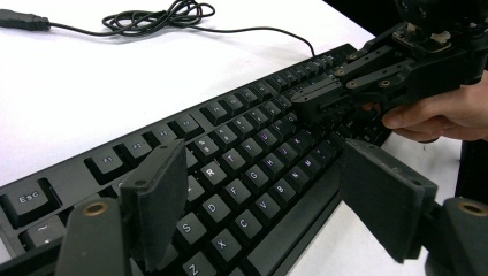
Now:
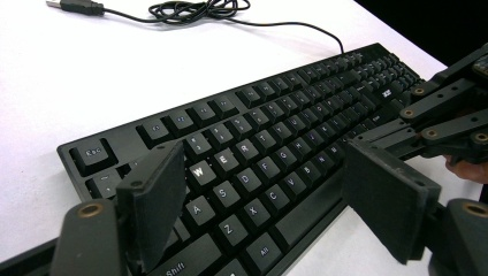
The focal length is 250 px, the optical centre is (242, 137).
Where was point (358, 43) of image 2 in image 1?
[328, 44]
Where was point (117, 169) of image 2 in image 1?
[60, 215]
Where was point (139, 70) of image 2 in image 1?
[92, 91]
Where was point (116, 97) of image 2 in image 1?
[64, 124]
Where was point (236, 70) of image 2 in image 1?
[202, 82]
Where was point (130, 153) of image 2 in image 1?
[77, 192]
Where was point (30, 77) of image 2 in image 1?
out of view
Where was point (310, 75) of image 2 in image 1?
[280, 83]
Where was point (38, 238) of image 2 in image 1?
out of view
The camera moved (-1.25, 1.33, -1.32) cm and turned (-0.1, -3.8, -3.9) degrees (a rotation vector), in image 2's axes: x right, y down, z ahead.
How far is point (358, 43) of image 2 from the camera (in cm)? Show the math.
In image 1: (328, 44)
Lens distortion: small
Corrected for the turn = (328, 44) rotated by (0.1, 3.8, 3.9) degrees = (353, 48)
Shift in x = 353 - 358 = -5 px, too small to triangulate
Depth ~ 40.8 cm
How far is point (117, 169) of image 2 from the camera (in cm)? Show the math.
In image 1: (60, 215)
Lens distortion: small
Corrected for the turn = (60, 215) rotated by (0.1, 3.8, 3.9) degrees = (80, 200)
Shift in x = 80 - 117 = -37 px
Pixels from centre = 80 - 242 = -162 px
Depth = (focal length * move right - pixels from centre * move ahead) / shift = (250 * (-1.25) - (-162) * (-1.32)) / (-37) = (-312.5 - 213.84) / (-37) = -526.34 / (-37) = 14.2 cm
